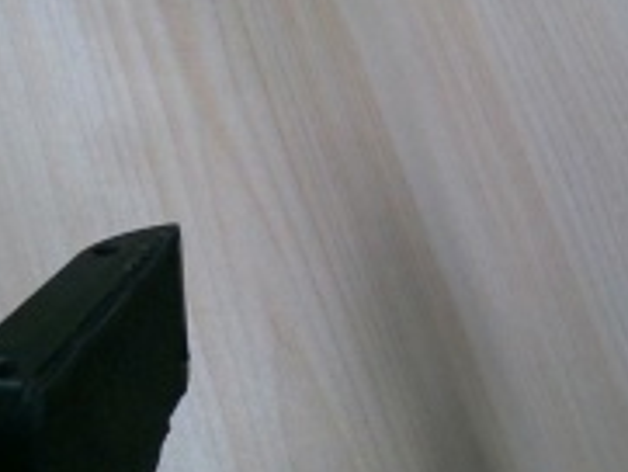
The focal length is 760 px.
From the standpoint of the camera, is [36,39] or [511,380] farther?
[36,39]

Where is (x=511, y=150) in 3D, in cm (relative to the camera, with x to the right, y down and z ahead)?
(4.6, -2.0, 17.0)

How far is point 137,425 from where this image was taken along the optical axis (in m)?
0.085

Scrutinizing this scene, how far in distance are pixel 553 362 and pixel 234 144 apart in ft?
0.290

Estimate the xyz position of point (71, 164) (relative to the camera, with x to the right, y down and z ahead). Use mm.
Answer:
(-56, -17, 183)

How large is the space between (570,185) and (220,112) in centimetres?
8.3

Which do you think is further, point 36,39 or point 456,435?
point 36,39

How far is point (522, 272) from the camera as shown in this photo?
167 mm

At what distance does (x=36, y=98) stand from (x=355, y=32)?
0.077 m

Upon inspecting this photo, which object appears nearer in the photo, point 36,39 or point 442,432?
point 442,432

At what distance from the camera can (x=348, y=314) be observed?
0.171 m

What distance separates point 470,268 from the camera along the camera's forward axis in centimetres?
16.9

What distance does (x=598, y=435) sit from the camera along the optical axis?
0.532 feet

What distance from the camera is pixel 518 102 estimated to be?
17.1cm

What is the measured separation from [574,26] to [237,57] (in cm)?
8.0

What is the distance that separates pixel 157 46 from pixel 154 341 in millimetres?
111

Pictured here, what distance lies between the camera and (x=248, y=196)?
0.177m

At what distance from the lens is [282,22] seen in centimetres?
18.0

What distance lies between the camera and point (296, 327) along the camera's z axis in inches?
6.78

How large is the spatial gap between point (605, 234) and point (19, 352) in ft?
0.437

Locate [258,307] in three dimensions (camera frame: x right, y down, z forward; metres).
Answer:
(-0.012, 0.016, 0.174)
